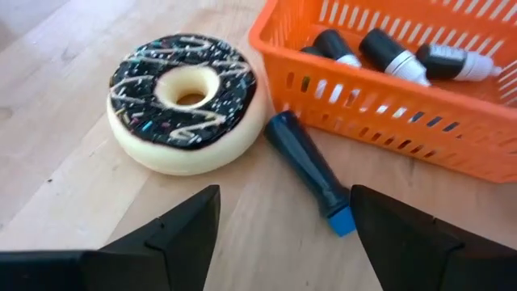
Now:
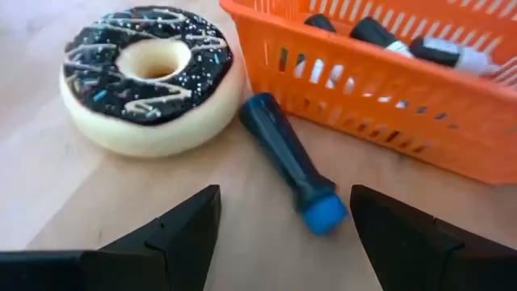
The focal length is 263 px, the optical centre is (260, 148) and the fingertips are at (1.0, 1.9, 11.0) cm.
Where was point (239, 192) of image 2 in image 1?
[269, 200]
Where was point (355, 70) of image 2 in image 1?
[368, 94]
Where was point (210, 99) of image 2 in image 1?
[241, 122]
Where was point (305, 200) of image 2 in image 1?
[329, 206]
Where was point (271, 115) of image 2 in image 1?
[292, 132]
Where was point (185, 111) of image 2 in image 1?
[221, 136]
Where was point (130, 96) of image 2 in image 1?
[173, 125]
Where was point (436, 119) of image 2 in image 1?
[442, 130]
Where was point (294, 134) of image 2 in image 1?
[314, 147]
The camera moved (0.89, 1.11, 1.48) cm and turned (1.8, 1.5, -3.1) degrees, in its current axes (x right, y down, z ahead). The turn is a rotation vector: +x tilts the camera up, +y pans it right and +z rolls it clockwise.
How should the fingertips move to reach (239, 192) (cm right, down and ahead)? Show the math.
Match in image 1: (269, 200)
Lens distortion: small
With the camera's turn undone = (269, 200) rotated by (-1.8, -1.5, 3.1) degrees = (259, 209)
Parallax in x = 259 − 239 = 20 px
Pixels from centre = 259 − 260 = -1 px
Depth = (focal length × move right − pixels from centre × move ahead) ÷ parallax = (263 × 0.89 − (-1) × 1.48) ÷ 20 = (234.07 − (-1.48)) ÷ 20 = 235.55 ÷ 20 = 11.8 cm
Right of the camera = (x − centre x) × depth ÷ focal length = (239 − 260) × 11.8 ÷ 263 = -0.9 cm
Down from the camera = (y − centre y) × depth ÷ focal length = (192 − 148) × 11.8 ÷ 263 = 2.0 cm
Offset = (right, down, depth) − fingertips = (-0.9, 2.0, 11.8) − (1.0, 1.9, 11.0) = (-1.9, 0.1, 0.8) cm
Is that point where the fingertips would close? maybe
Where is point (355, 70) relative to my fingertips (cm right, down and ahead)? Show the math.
Match in image 1: (368, 94)
Lens distortion: small
With the camera's turn undone = (368, 94) rotated by (-1.8, -1.5, 3.1) degrees = (362, 109)
Parallax in y = 109 − 70 = 39 px
Pixels from centre = 109 − 148 = -39 px
Depth = (focal length × move down − pixels from centre × move ahead) ÷ parallax = (263 × 1.11 − (-39) × 1.48) ÷ 39 = (291.93 − (-57.72)) ÷ 39 = 349.65 ÷ 39 = 9.0 cm
Right of the camera = (x − centre x) × depth ÷ focal length = (355 − 260) × 9.0 ÷ 263 = 3.3 cm
Down from the camera = (y − centre y) × depth ÷ focal length = (70 − 148) × 9.0 ÷ 263 = -2.7 cm
Offset = (right, down, depth) − fingertips = (3.3, -2.7, 9.0) − (1.0, 1.9, 11.0) = (2.3, -4.6, -2.0) cm
Is that point where the fingertips would close? no
